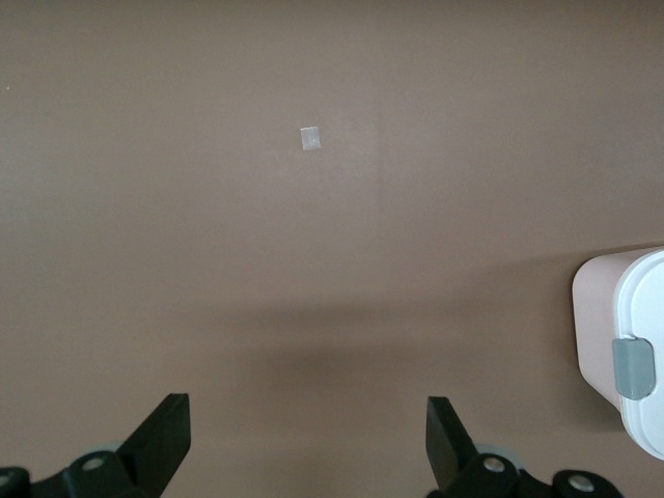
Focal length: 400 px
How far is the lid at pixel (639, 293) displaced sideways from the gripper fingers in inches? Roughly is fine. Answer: right 13
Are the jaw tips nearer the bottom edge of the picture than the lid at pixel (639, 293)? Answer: yes
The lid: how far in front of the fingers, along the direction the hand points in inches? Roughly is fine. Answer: 10
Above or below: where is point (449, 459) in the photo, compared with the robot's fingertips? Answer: below
